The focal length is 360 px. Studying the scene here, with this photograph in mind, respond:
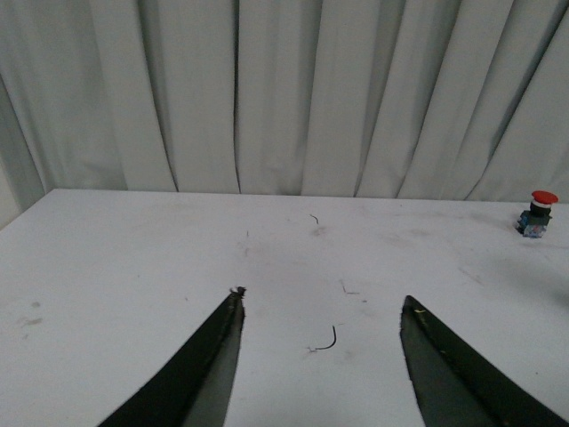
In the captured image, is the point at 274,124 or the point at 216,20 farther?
the point at 274,124

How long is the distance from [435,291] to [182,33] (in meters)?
0.517

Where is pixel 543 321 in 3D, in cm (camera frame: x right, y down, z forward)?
(32.5, 12.9, 44.2)

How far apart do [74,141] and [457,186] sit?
72.0 cm

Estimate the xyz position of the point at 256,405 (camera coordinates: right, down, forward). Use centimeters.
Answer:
(-2.7, 17.7, 33.5)

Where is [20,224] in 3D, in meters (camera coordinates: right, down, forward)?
(-0.443, 0.010, 0.586)

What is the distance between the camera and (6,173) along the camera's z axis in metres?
0.583

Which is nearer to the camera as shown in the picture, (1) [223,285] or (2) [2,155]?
(1) [223,285]

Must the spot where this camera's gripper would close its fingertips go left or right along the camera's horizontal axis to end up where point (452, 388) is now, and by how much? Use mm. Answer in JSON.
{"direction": "right", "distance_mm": 26}

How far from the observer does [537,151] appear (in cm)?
63.7

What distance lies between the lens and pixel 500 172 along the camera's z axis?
0.666 m

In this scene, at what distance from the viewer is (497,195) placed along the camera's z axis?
0.703m

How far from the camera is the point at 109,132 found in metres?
0.625

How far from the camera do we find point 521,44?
537 mm

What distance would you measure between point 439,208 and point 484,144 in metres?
0.137

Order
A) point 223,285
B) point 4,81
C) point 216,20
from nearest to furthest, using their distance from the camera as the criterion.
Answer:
point 223,285 < point 216,20 < point 4,81

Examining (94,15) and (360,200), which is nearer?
(94,15)

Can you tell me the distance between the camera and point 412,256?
548 millimetres

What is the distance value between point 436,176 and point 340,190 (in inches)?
7.13

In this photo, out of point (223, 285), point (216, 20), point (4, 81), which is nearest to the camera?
point (223, 285)

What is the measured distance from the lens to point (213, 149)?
632 millimetres

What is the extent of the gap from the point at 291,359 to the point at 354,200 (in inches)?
15.36

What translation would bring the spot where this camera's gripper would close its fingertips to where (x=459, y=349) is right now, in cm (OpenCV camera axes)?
(2.9, 0.7, -2.5)

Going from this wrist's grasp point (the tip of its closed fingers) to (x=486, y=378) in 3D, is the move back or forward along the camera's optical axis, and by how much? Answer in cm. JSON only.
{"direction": "back", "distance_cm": 3.3}

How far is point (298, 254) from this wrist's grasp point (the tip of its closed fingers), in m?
0.440

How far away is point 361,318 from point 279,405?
0.151m

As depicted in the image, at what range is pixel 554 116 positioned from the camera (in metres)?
0.594
